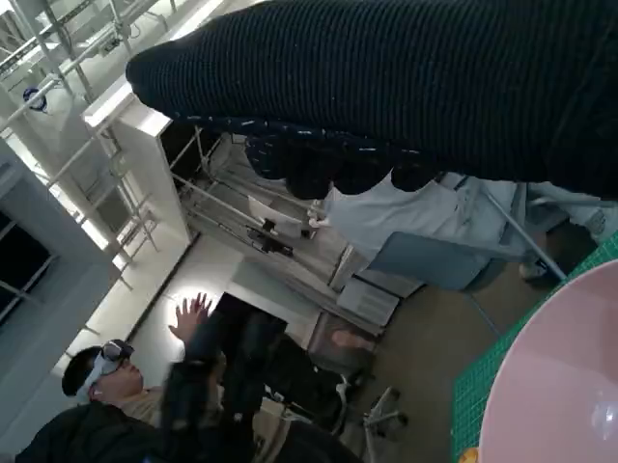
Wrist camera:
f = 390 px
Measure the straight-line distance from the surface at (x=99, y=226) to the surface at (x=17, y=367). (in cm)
Roughly 123.1 centimeters
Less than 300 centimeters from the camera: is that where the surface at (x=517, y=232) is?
Yes
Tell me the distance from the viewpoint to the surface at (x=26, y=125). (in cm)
Roughly 233.0 centimeters
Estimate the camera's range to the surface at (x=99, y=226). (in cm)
Roughly 342.0 centimeters
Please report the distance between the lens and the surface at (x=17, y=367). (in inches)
Roughly 111.9 inches
